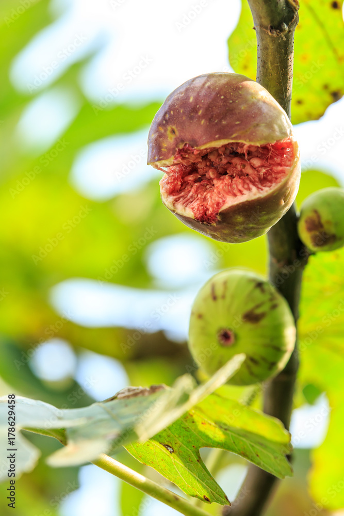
(1) Please tell me the depth of the green leaf at <215, 434> as seen from the camera.
Solution: 0.251 metres
